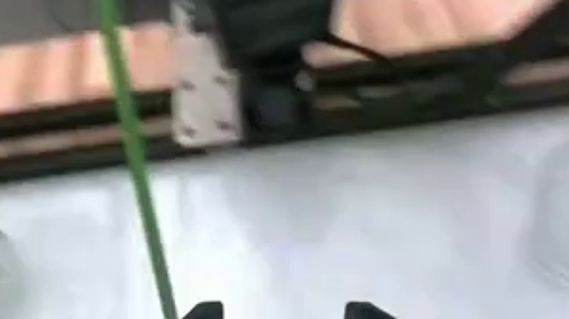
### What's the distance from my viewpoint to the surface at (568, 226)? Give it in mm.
~391 mm.

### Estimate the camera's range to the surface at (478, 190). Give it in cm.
~47.4 cm.

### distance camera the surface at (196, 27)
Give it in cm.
~59.0 cm.

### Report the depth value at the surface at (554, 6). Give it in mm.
~456 mm.

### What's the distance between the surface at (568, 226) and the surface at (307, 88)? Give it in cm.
~21.7 cm.

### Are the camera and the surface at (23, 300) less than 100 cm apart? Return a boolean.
True

